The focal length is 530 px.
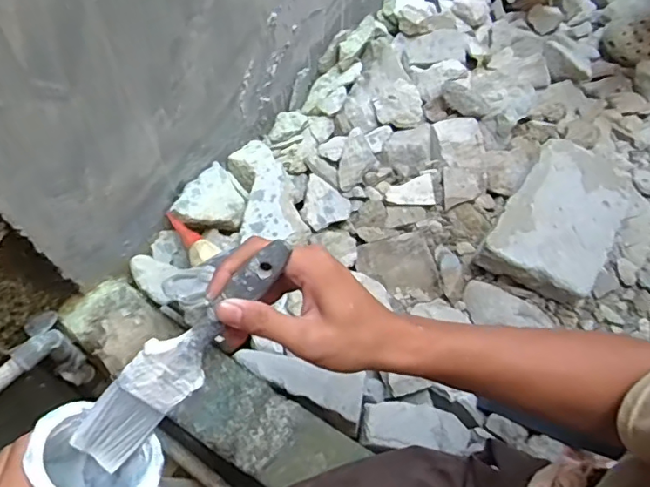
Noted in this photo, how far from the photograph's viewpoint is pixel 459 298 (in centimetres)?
81.4

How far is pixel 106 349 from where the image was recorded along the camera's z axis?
2.388 ft

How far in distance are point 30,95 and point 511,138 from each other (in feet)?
2.540

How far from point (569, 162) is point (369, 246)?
0.338m

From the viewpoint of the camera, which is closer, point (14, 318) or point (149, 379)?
point (149, 379)

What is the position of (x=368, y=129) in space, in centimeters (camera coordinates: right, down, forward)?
(7.9, -20.8, 96.6)

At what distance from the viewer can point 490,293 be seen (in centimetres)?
79.3

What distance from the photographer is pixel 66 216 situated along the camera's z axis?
64.3 cm

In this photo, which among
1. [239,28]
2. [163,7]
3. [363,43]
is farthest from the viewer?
[363,43]

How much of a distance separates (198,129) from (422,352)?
52.9cm

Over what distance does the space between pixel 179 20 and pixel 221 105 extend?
18.5 centimetres

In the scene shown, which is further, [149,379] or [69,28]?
[69,28]

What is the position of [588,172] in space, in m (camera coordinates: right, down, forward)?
(0.410, -0.110, 0.824)

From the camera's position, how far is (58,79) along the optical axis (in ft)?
1.756

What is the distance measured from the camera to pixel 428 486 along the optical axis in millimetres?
547

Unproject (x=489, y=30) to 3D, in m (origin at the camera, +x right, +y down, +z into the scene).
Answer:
(0.349, -0.454, 1.124)

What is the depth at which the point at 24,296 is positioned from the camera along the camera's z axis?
26.46 inches

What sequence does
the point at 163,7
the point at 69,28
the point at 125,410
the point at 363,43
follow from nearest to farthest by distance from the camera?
the point at 125,410
the point at 69,28
the point at 163,7
the point at 363,43

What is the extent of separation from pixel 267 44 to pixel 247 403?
53.7cm

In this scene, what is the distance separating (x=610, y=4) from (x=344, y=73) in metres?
0.623

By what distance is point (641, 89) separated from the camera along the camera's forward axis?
104.1 cm

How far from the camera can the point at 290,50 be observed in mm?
897

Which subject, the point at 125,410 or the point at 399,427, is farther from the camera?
the point at 399,427
